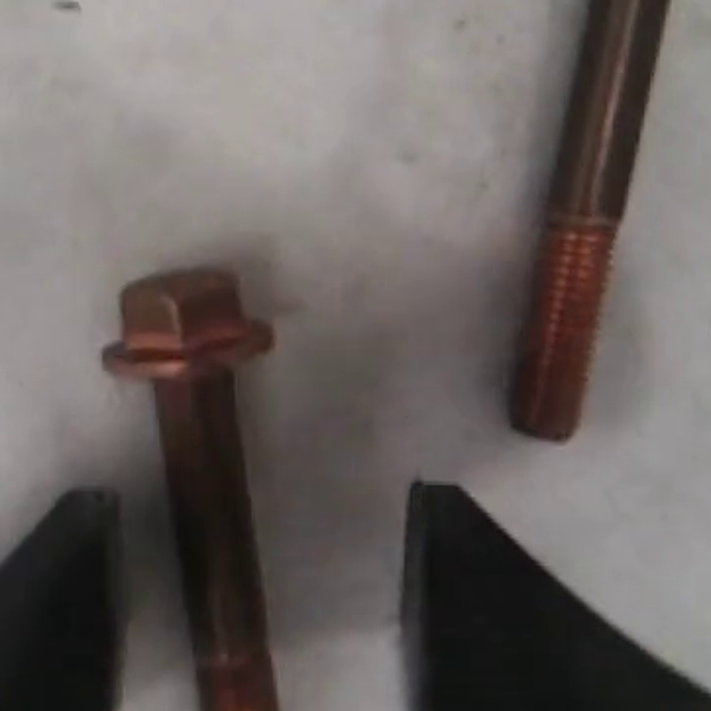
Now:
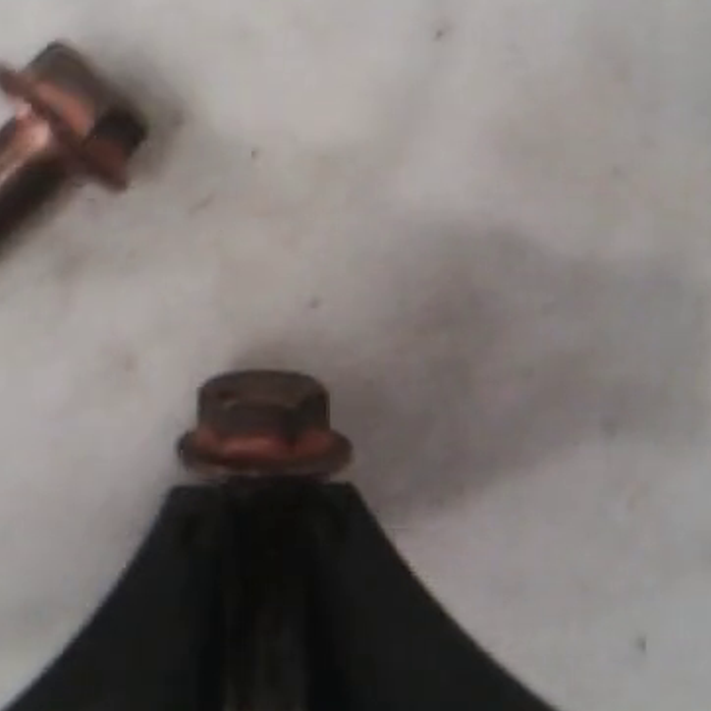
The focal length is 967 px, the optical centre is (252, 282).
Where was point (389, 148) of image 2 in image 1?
out of view
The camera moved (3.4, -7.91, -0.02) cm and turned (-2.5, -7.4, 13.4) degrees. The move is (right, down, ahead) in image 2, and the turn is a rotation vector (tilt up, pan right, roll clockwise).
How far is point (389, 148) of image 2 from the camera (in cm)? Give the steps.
Match in image 1: out of view, so can't triangulate
Depth by eye ≈ 11.8 cm
